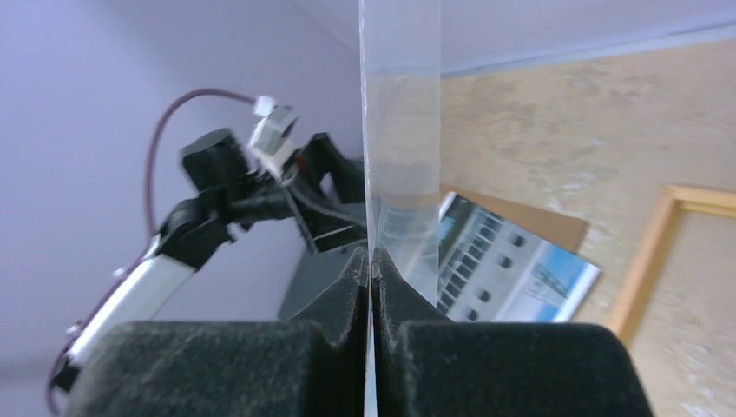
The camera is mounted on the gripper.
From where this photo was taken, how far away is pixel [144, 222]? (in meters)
0.777
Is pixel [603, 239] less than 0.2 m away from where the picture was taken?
No
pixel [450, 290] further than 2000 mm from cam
No
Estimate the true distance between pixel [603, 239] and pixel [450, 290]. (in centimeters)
24.2
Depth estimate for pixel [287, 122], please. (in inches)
15.7
